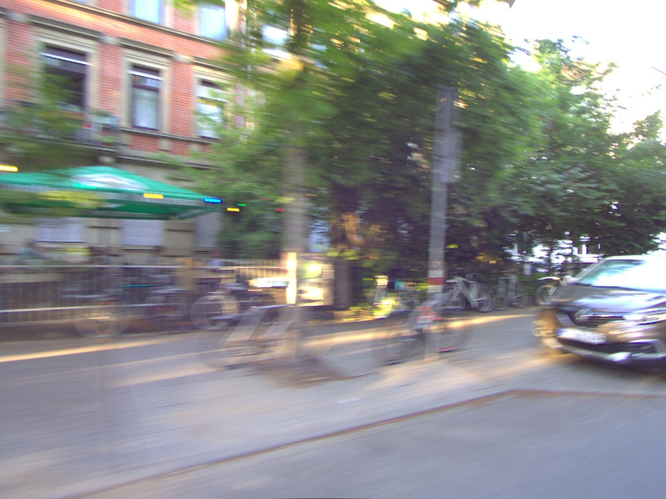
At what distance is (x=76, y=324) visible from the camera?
6.25m

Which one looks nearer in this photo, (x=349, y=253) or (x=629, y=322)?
(x=629, y=322)

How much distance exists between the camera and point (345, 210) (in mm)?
8950

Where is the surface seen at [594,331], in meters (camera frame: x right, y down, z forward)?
(3.32, 1.00, 5.28)

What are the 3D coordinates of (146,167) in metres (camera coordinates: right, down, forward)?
(-6.01, -2.53, 13.08)

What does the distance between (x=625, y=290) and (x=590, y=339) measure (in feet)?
2.74

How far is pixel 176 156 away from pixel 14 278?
739 centimetres

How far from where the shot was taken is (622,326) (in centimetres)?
512

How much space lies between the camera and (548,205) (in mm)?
12165

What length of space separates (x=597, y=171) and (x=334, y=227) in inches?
319

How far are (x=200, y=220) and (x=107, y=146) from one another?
369 centimetres

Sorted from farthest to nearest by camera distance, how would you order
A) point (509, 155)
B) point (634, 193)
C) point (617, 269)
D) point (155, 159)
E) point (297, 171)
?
point (634, 193)
point (155, 159)
point (509, 155)
point (617, 269)
point (297, 171)

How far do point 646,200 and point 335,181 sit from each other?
12695mm

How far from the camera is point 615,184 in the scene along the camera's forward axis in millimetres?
13326

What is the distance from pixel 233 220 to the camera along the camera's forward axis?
14526 millimetres

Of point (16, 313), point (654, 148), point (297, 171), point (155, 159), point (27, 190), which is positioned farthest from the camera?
point (155, 159)

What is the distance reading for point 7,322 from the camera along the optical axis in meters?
5.86

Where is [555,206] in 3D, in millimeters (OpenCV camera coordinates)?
(6176, -1158, 11537)

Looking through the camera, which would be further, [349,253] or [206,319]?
[349,253]

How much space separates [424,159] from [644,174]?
6772 mm

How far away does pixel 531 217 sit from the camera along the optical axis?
1282 centimetres

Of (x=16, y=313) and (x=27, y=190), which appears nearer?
(x=27, y=190)

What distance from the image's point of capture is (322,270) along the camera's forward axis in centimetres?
827
